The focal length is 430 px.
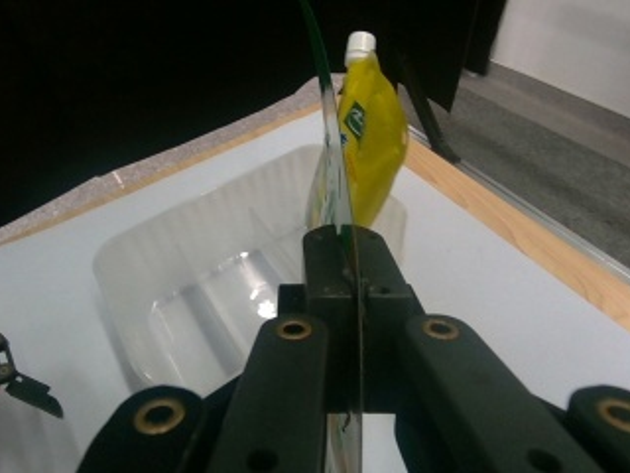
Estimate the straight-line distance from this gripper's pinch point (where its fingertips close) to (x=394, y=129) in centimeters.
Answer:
15.5

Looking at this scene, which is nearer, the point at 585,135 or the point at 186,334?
the point at 186,334

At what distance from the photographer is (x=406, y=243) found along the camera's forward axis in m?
0.442

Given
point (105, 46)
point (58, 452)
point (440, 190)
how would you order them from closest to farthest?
point (58, 452), point (440, 190), point (105, 46)

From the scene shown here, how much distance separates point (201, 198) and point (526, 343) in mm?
304

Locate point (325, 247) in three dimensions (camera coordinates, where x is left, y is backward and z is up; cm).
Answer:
(-0.3, -10.6, -0.3)

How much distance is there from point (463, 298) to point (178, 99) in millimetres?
1201

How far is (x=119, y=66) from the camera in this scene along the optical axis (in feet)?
3.815

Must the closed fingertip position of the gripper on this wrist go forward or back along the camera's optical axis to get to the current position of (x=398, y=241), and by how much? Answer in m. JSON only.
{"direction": "forward", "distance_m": 0.258}

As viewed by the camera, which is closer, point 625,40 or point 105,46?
point 105,46

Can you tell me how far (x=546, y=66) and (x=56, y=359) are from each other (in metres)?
1.823

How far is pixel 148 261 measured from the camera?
376mm

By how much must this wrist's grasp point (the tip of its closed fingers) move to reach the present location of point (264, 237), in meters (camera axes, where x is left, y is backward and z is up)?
(0.057, -0.320, 0.007)

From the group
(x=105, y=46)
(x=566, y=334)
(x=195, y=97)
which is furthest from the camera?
(x=195, y=97)

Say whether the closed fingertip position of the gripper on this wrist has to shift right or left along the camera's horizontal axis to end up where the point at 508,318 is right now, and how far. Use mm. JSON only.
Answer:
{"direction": "right", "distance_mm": 164}

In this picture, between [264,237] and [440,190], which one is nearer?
[264,237]

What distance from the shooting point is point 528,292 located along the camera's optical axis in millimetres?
395

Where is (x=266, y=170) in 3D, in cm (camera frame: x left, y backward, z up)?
(4.6, -40.1, 6.2)

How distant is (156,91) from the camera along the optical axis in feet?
4.175

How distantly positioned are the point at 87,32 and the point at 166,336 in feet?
3.336

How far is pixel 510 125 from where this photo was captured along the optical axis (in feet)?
5.310

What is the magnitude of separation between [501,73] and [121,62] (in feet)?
4.791

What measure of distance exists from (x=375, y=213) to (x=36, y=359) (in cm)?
33.8

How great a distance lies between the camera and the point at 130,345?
33.5 cm

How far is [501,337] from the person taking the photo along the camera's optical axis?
0.366 metres

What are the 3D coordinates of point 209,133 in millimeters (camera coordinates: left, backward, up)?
(377, -1514, 369)

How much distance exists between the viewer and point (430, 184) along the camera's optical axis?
0.501 m
